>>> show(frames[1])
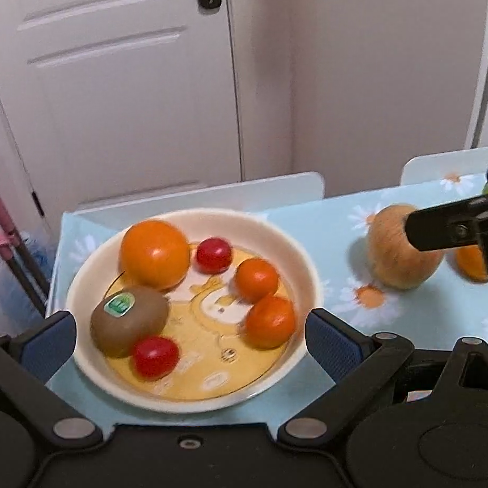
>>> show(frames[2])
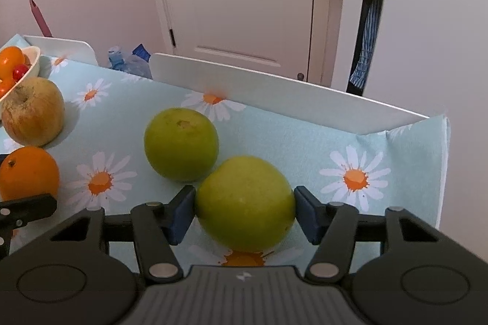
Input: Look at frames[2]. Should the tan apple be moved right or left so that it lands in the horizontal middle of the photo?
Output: right
